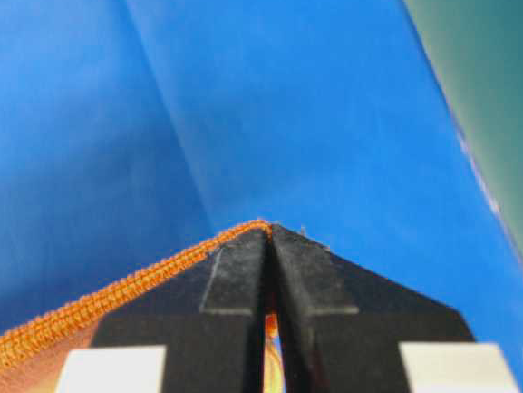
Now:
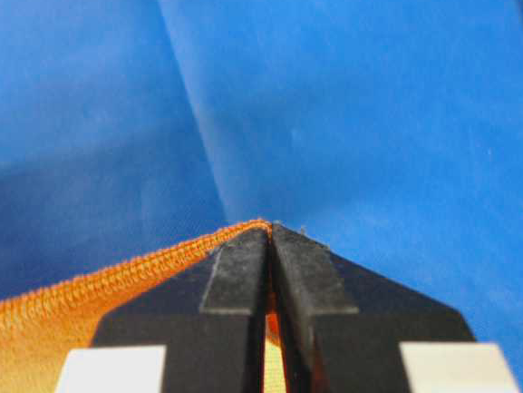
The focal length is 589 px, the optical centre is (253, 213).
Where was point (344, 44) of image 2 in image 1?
[283, 59]
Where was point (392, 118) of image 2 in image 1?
[322, 113]
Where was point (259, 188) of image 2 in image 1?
[221, 167]
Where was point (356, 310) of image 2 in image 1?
on the gripper
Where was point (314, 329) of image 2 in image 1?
on the gripper
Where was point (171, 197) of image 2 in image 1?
[153, 174]
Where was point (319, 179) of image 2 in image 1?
[268, 159]
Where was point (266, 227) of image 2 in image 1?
on the gripper
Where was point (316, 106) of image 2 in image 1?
[263, 105]
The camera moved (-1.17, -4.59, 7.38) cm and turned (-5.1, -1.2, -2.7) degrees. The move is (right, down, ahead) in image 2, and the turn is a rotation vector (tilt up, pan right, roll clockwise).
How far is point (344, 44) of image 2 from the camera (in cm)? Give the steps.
Match in image 1: (283, 59)
Lens distortion: small
Corrected for the turn = (283, 59) rotated by (5.1, 1.2, 2.7) degrees = (305, 3)
Shift in y = 3 - 44 = -41 px
Pixels from centre = 3 - 213 = -210 px
Depth = (focal length * move down - pixels from centre * move ahead) / shift = (589 * (-4.59) - (-210) * 7.38) / (-41) = (-2703.51 - (-1549.8)) / (-41) = -1153.71 / (-41) = 28.1 cm
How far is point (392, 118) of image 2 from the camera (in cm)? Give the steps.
Match in image 1: (322, 113)
Lens distortion: small
Corrected for the turn = (322, 113) rotated by (5.1, 1.2, 2.7) degrees = (342, 62)
Shift in y = 62 - 118 = -56 px
Pixels from centre = 62 - 213 = -151 px
Depth = (focal length * move down - pixels from centre * move ahead) / shift = (589 * (-4.59) - (-151) * 7.38) / (-56) = (-2703.51 - (-1114.38)) / (-56) = -1589.13 / (-56) = 28.4 cm
